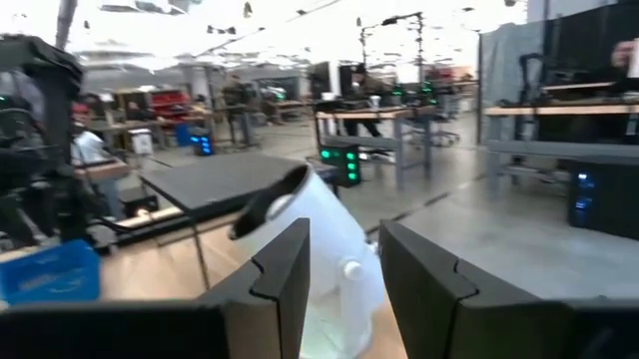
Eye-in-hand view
**Question:** how far apart the spot at (190, 43) and the white cup at pixel (319, 248)
Measure in feet. Round it.
**Answer:** 17

**Question:** Do you think the spot at (190, 43) or the white cup at pixel (319, 248) is closer to the camera?
**Answer:** white cup at pixel (319, 248)

**Question:** The spot at (35, 297) is it farther from camera than the spot at (353, 34)?
**Answer:** Nope

**Question:** Where along the depth axis is the spot at (618, 126), counting from the camera (feet)? Round it.
**Answer:** 7

**Question:** Pick the farther one: the spot at (502, 65) or the spot at (572, 33).
**Answer:** spot at (502, 65)

**Question:** Judging from the image, how far is the spot at (35, 297) from the spot at (618, 126) (feet)? Round it.
**Answer:** 10

